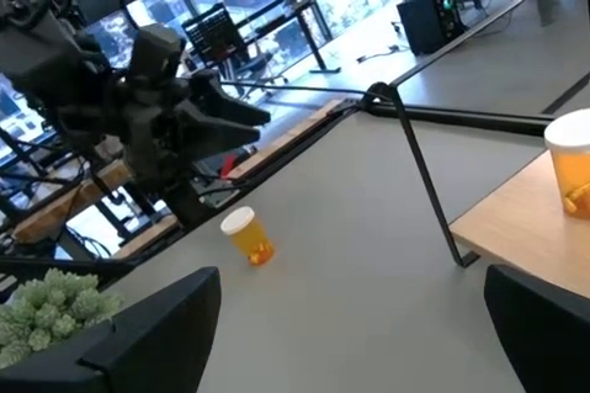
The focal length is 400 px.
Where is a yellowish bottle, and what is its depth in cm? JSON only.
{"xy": [585, 134], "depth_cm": 25.5}
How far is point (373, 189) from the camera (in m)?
0.543
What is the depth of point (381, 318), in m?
0.369
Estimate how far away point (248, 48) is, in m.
3.334
